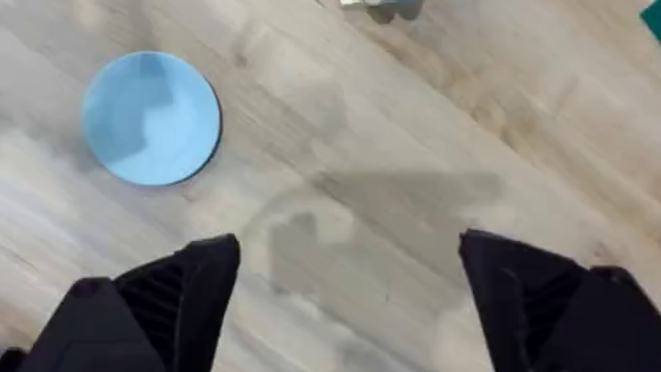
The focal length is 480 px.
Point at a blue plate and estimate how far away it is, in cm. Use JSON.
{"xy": [150, 117], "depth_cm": 42.0}
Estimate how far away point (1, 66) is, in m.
0.41
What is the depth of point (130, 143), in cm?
42.0
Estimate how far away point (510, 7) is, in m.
0.44
